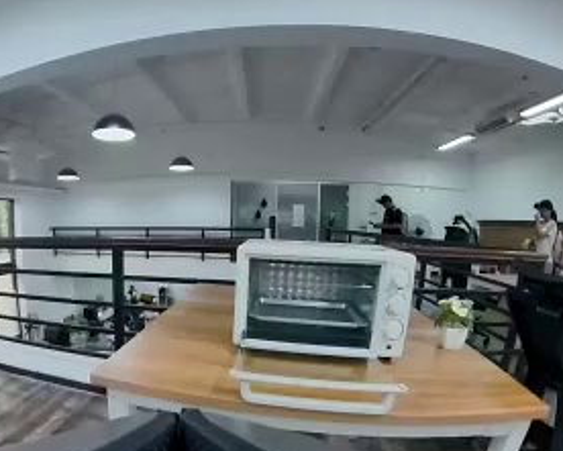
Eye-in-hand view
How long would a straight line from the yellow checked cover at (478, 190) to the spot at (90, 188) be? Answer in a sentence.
I don't see a yellow checked cover.

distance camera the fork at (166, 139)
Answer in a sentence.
I'd need a view that shows the fork, and this one doesn't.

How far from the camera would you say the oven at (323, 296) is? Answer in a sentence.
I'd say 0.99 meters.

